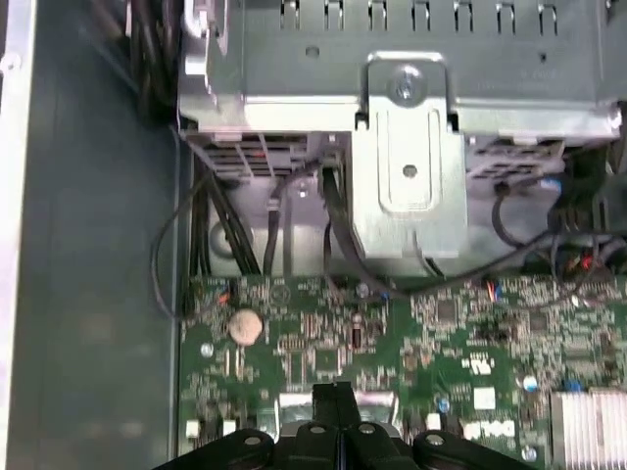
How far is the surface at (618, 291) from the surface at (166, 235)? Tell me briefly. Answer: Roughly 11.0 inches.
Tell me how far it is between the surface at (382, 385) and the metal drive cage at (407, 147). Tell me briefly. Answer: Roughly 5.7 inches.
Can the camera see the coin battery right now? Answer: yes
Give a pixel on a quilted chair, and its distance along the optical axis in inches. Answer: I'd need a view that shows the quilted chair, and this one doesn't.
